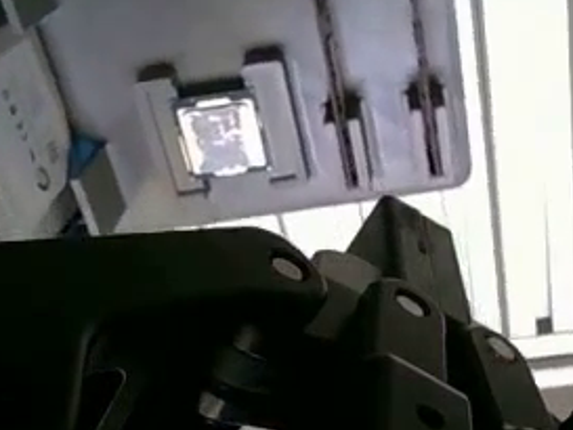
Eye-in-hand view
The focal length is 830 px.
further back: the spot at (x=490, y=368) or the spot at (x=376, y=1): spot at (x=376, y=1)
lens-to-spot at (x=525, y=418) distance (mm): 107
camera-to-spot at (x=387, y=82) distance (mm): 355
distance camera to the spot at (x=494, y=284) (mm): 406
